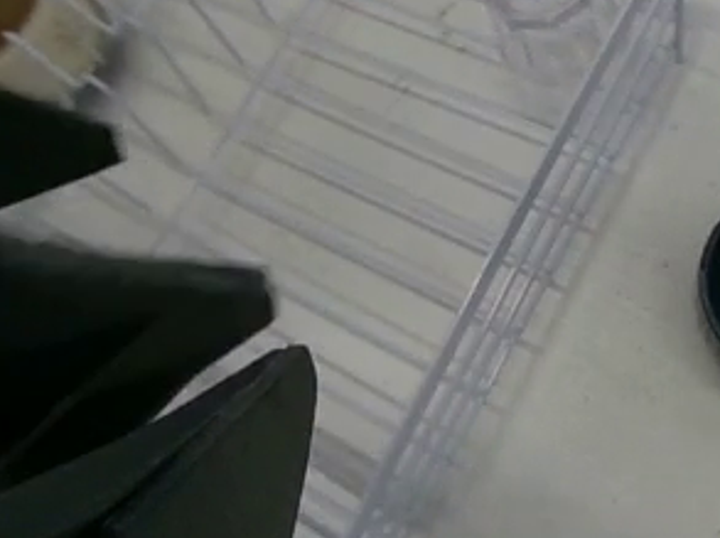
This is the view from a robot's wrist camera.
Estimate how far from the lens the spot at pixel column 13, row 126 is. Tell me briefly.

Somewhere near 29.8 cm.

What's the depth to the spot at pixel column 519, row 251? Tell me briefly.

I'd say 43.5 cm.

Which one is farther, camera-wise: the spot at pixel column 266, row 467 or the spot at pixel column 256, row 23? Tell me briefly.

It's the spot at pixel column 256, row 23.

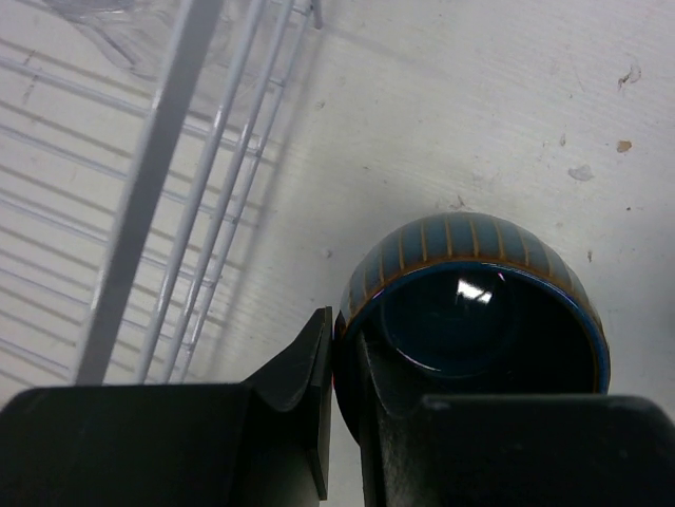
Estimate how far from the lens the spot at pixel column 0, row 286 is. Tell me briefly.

Somewhere near 20.6 cm.

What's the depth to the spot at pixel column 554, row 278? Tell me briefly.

I'd say 10.9 cm.

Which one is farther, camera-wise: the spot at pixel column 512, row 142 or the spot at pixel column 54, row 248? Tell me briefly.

It's the spot at pixel column 54, row 248.

